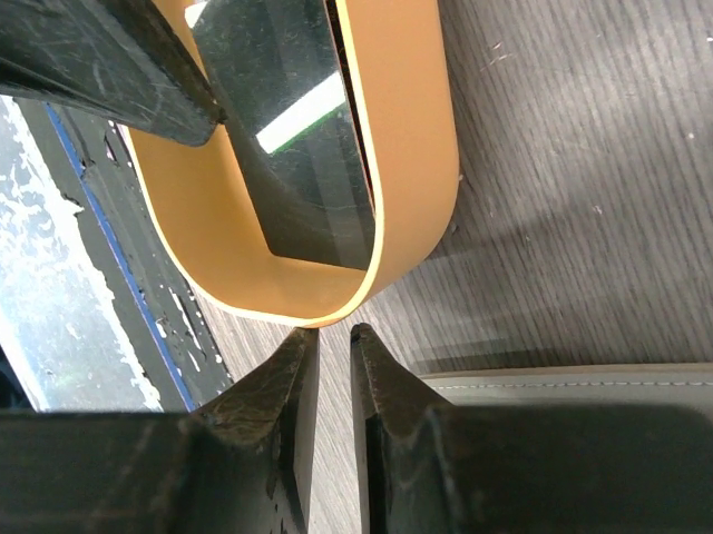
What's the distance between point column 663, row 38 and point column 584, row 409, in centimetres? 9.4 cm
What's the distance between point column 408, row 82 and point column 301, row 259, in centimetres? 8.4 cm
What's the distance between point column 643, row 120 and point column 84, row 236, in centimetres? 32.3 cm
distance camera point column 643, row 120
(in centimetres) 10.4 cm
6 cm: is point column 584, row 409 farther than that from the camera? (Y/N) N
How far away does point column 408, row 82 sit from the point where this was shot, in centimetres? 10.4 cm
